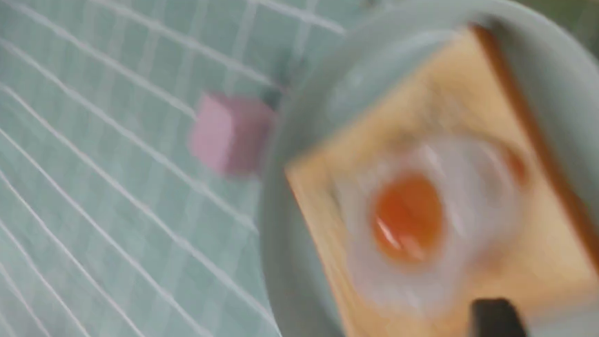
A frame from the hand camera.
**Depth of the spot at pixel <264, 49> from the viewer? Answer in meters. Number only.**
0.359

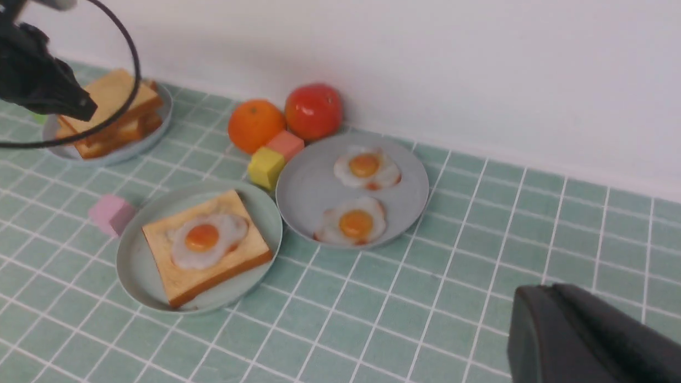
**Depth of the spot at pixel <226, 224> from the viewer? Answer in meters. Number only.**
0.576

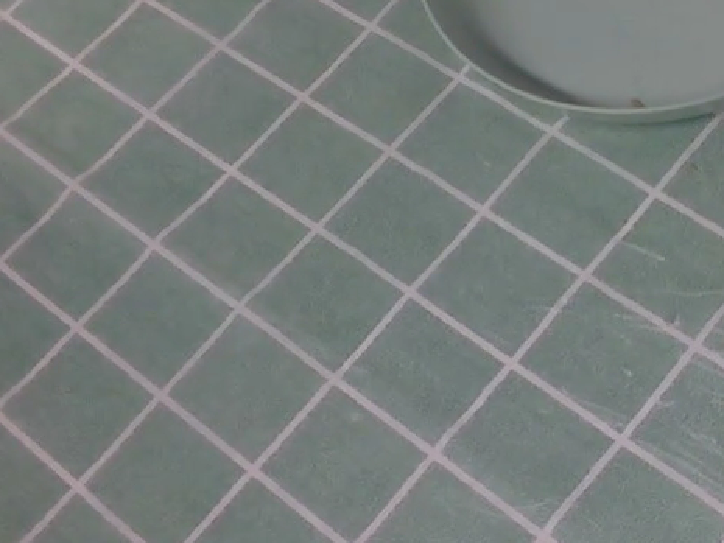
**Depth of the spot at pixel <386, 400> from the viewer? Answer in meters. Number only.**
0.486

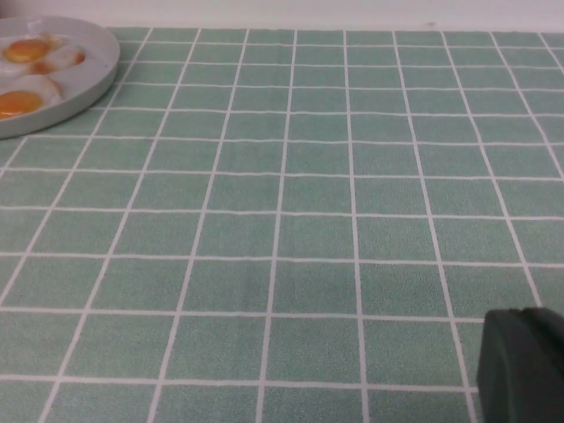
**Depth of the spot at pixel <497, 70> from the viewer? Answer in meters. Number only.**
0.477

